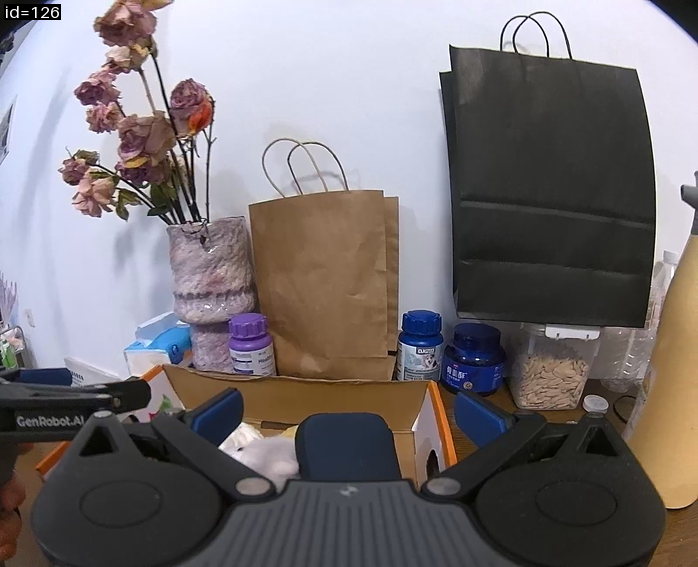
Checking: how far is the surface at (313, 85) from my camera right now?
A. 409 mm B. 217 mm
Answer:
A.
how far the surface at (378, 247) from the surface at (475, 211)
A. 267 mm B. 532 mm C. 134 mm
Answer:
C.
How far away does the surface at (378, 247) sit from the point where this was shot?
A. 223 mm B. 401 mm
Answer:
B.
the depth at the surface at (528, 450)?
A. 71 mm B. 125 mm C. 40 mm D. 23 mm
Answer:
A.
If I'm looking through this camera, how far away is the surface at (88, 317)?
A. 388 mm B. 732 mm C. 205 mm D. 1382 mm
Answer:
B.
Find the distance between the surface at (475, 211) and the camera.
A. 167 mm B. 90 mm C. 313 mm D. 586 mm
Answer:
C.
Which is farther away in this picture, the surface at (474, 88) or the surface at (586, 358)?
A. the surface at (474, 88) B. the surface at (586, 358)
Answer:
B.
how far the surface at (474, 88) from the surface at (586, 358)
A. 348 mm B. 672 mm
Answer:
A.
